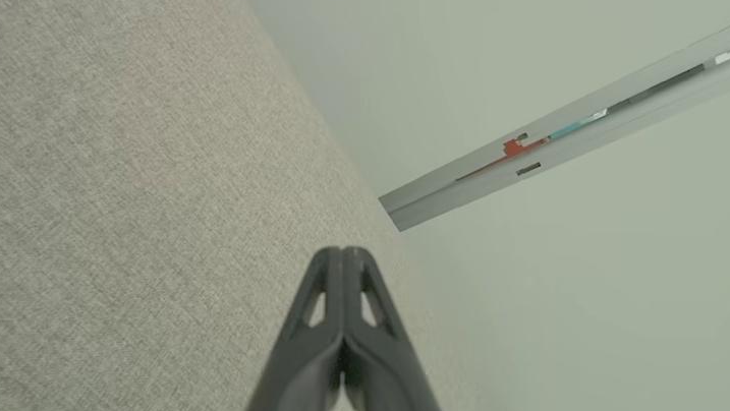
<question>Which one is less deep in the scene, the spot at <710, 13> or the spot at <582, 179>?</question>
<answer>spot at <710, 13></answer>
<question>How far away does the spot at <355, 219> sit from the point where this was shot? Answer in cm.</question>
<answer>39.7</answer>
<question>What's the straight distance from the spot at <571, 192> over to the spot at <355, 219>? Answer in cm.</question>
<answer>50.8</answer>
